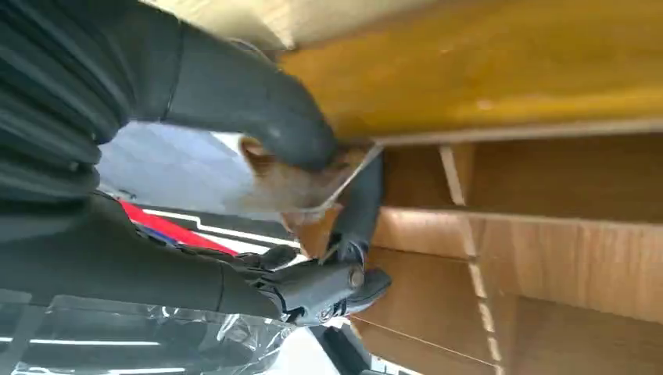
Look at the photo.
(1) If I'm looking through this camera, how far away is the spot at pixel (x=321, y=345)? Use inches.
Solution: 47.3
